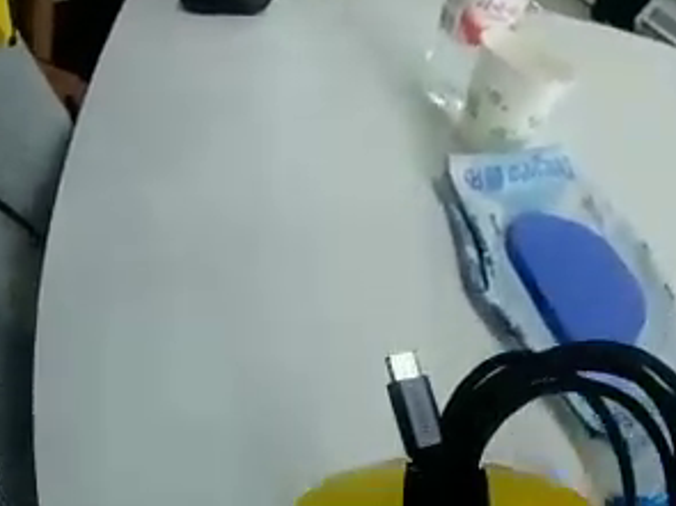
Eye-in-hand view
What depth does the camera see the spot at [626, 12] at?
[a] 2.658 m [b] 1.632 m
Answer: a
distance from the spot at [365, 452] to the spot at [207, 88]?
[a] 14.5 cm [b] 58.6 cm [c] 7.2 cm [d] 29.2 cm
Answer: d
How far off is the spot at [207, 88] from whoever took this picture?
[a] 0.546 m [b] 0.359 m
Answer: b
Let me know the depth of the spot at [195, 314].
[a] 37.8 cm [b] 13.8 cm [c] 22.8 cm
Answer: c
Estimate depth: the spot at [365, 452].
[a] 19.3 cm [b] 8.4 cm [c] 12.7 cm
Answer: a
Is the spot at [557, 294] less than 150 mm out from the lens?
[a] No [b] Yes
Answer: a
